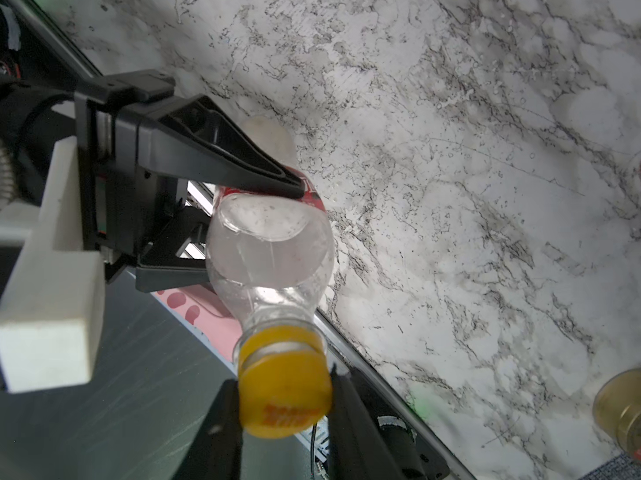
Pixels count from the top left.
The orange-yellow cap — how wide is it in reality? Roughly 2.6 cm
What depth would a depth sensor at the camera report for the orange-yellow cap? Roughly 7.8 cm
